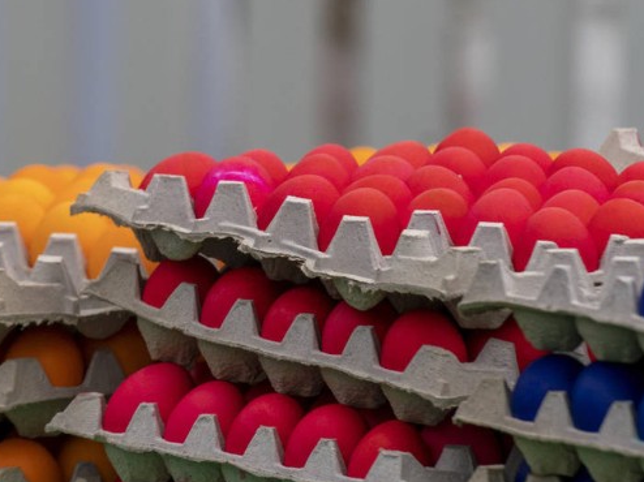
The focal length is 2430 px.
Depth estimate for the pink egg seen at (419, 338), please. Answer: 4.1 feet.
